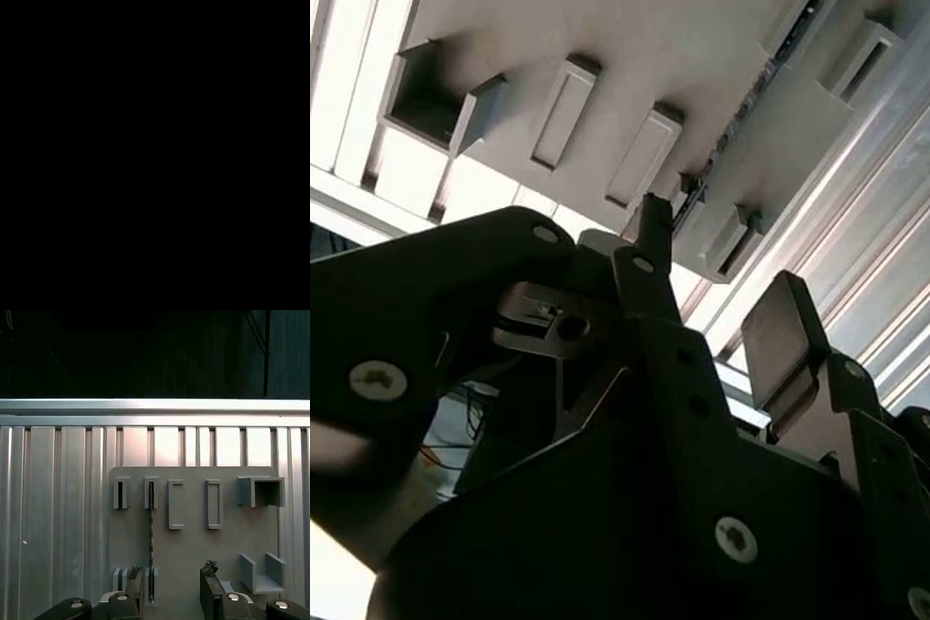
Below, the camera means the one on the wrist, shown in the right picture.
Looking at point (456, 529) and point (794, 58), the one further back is point (794, 58).
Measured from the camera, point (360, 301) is 3.2 in away.
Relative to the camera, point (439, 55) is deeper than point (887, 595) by 8.7 in.
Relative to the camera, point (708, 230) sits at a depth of 12.6 in.
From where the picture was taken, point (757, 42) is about 10.4 in away.
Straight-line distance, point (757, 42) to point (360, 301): 9.6 in.
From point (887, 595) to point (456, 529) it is 2.0 in.
